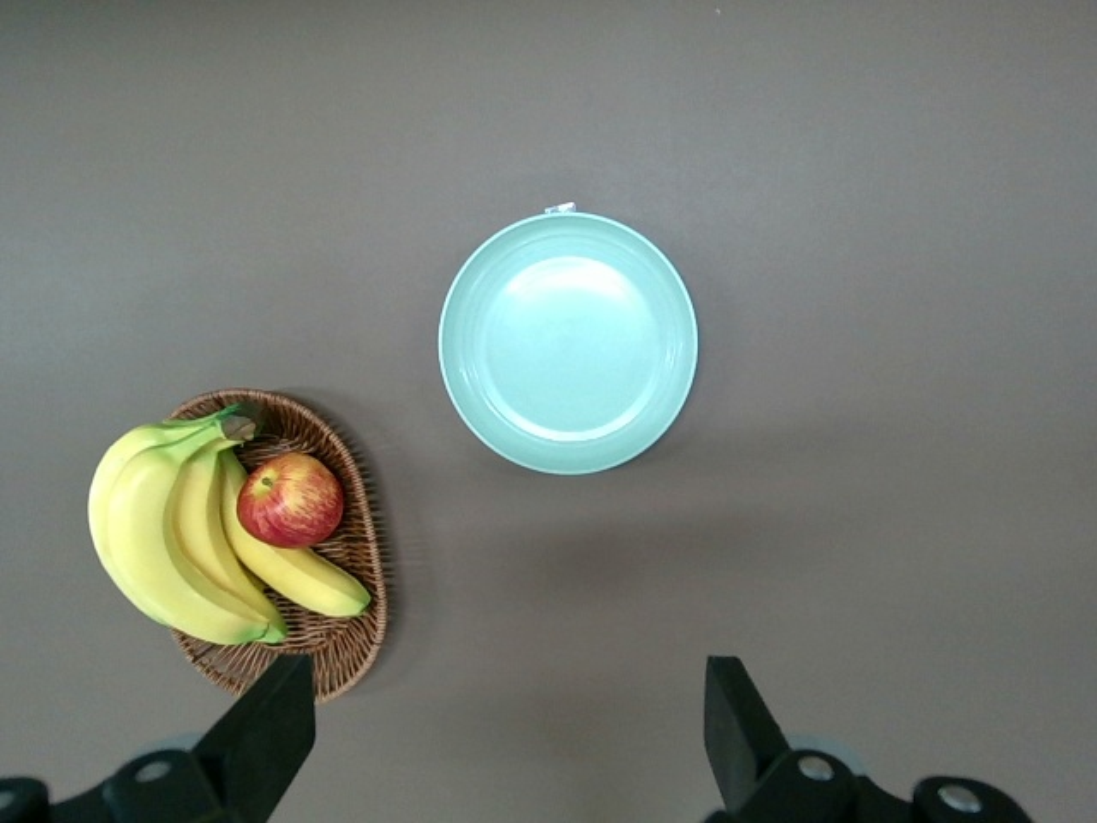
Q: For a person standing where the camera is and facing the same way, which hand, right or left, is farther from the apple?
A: right
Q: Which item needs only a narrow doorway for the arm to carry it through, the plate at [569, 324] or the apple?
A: the apple
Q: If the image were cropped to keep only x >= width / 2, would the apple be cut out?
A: yes
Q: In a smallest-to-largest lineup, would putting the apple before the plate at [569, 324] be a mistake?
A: no
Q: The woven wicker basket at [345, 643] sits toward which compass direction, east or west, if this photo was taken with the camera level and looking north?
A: west
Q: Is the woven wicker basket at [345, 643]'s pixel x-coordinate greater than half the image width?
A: no
